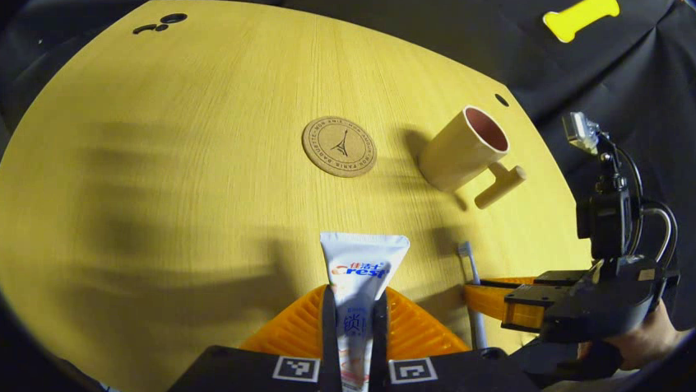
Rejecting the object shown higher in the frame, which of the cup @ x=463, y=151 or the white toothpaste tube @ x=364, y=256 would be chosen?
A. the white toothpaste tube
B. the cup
A
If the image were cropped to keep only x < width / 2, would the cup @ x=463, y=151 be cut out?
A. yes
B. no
A
